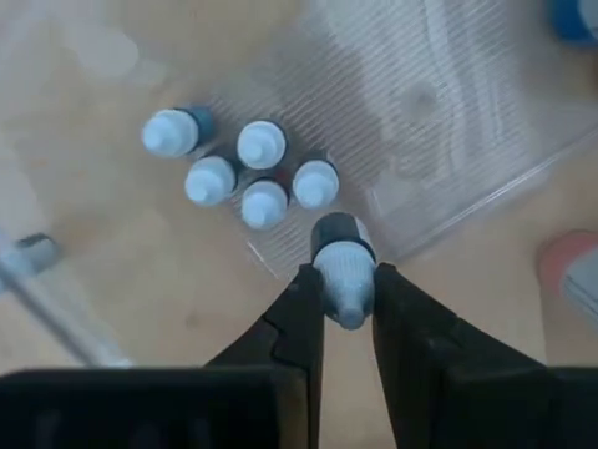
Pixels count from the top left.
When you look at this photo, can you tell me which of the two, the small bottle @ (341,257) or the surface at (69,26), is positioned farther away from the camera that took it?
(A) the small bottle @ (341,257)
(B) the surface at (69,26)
(B)
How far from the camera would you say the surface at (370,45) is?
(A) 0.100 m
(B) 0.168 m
(B)
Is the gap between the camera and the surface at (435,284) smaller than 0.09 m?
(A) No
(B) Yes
(A)
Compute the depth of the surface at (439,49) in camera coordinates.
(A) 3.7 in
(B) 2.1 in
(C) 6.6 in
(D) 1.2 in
(C)
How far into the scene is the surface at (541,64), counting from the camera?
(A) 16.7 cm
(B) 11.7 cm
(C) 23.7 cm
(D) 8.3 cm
(A)
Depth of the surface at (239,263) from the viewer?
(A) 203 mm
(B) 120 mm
(A)
